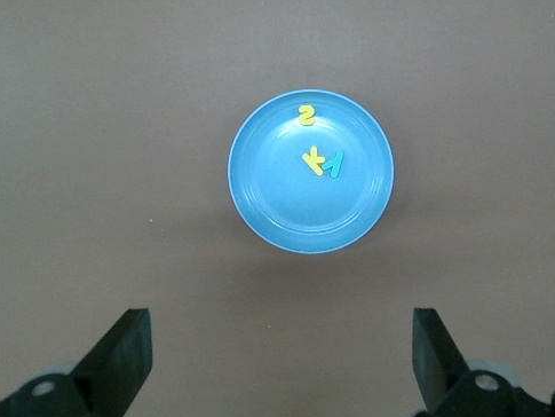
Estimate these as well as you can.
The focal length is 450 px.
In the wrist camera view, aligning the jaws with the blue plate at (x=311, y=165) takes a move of 1.0 centimeters right and 1.1 centimeters up.
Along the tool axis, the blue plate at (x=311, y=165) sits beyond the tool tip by 38.2 centimeters.
